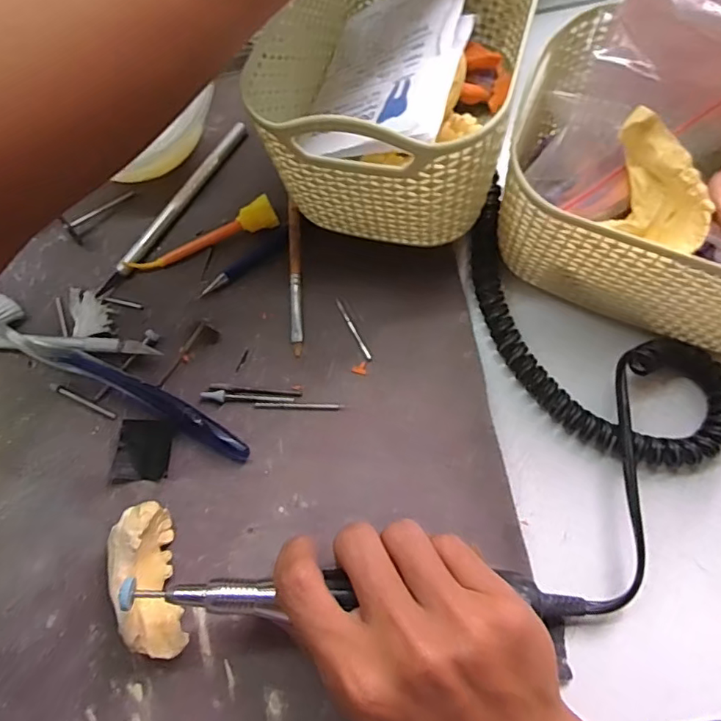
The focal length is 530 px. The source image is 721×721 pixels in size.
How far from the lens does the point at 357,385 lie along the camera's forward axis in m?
0.281

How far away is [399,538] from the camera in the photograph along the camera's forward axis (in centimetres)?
21.6

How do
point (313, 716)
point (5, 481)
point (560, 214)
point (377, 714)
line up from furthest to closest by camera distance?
point (5, 481)
point (313, 716)
point (560, 214)
point (377, 714)

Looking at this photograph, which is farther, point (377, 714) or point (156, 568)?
point (156, 568)

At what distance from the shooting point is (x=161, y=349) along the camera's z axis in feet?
0.953

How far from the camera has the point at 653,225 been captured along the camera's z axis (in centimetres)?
24.4

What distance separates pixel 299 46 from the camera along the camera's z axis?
0.311 m

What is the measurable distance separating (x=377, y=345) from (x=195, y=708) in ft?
0.637

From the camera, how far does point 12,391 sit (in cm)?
29.2

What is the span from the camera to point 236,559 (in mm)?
261

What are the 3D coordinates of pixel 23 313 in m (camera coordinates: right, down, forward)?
(-0.192, -0.027, 0.300)

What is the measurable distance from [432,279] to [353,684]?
0.197 metres

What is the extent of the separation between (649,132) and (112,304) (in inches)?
11.10

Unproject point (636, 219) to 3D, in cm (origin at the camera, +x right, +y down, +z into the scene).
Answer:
(12.8, -6.5, 24.5)

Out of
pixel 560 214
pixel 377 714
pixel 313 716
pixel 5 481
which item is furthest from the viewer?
pixel 5 481

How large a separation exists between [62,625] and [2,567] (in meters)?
0.044

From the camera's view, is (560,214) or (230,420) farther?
(230,420)

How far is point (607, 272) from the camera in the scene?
0.236 m

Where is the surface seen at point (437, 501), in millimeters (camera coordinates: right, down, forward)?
(38, 69, 261)

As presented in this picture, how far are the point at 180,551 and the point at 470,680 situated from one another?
0.150 m

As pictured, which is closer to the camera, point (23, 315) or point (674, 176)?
point (674, 176)

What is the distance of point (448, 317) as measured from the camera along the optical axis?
0.944 feet

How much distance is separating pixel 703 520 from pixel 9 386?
367 mm
